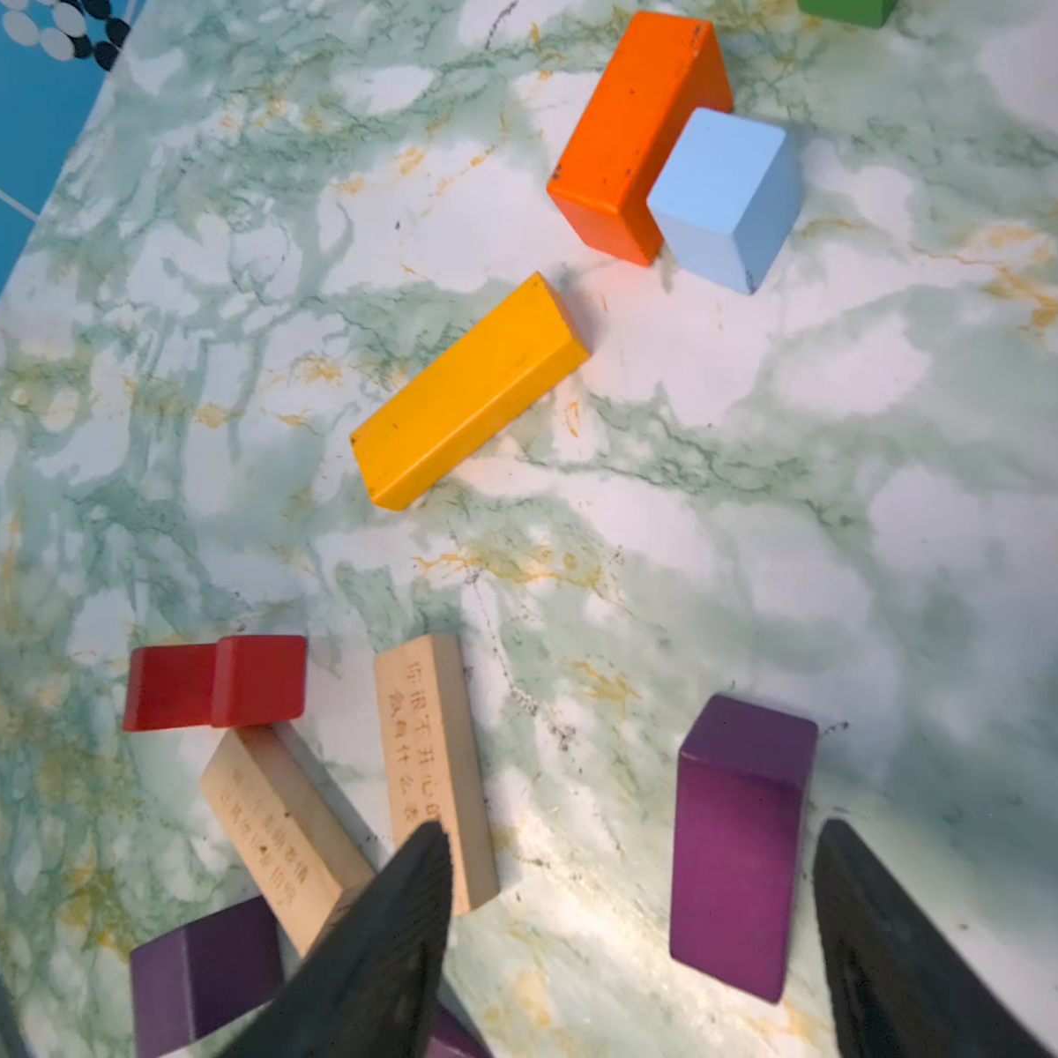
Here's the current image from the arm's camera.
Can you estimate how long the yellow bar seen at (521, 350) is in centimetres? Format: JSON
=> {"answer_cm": 8.8}
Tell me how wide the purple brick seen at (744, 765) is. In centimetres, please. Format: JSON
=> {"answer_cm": 2.9}
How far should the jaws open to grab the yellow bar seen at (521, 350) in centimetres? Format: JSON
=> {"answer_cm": 3.1}
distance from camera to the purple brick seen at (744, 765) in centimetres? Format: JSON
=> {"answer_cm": 14.2}
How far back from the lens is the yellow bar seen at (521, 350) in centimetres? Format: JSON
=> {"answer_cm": 19.2}
